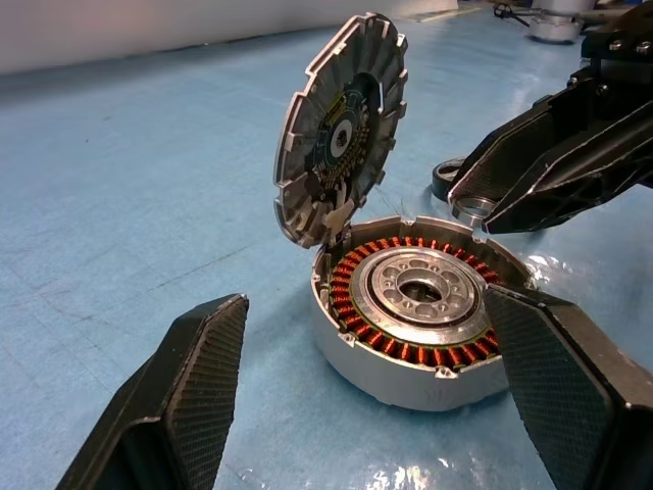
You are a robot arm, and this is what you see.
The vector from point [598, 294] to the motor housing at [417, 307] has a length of 4.6 in.
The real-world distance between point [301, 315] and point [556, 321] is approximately 5.0 in.
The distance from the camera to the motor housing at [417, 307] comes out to 6.1 in.
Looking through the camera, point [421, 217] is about 7.8 in away.
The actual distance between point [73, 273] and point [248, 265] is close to 3.4 in.
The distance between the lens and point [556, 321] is 2.9 in.
